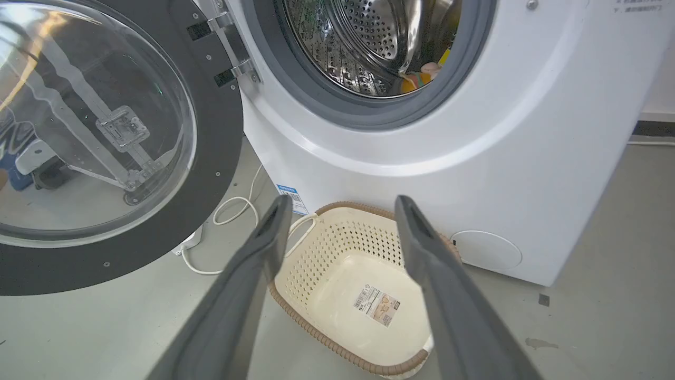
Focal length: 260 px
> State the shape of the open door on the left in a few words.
Round, like a circle
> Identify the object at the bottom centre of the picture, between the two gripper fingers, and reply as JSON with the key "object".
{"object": "basket"}
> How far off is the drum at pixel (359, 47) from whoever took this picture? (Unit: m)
approximately 0.667 m
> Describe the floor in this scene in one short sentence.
The floor is a smooth, pale grey surface.
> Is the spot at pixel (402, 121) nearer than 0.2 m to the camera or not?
no
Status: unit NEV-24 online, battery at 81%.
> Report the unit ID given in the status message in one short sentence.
The unit ID is NEV-24.
